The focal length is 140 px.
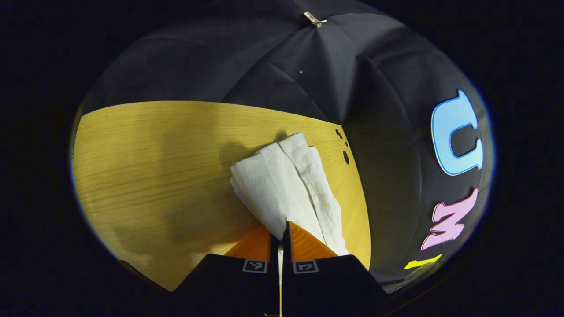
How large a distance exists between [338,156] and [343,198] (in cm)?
14.3

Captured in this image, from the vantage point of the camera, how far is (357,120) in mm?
512

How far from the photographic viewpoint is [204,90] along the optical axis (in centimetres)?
37.2

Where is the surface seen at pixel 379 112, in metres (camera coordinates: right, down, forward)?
(0.369, -0.207, 0.413)

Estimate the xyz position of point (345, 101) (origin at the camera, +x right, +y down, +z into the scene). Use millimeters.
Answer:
(263, -282, 494)

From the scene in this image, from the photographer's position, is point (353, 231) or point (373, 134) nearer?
point (353, 231)

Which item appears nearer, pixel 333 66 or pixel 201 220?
pixel 201 220

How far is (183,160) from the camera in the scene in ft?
0.30

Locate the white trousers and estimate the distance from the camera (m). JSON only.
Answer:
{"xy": [286, 185], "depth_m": 0.160}

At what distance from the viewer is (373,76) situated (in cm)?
36.0

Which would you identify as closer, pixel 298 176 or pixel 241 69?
pixel 298 176

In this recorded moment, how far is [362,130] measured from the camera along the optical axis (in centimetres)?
50.6

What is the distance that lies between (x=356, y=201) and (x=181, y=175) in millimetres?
512

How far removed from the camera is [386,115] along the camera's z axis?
15.47 inches

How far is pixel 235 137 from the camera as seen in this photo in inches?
5.49

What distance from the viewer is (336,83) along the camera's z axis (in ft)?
1.44

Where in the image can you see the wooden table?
[146, 167]

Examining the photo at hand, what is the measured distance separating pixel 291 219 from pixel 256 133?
12.0 centimetres

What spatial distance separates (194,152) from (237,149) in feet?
0.15
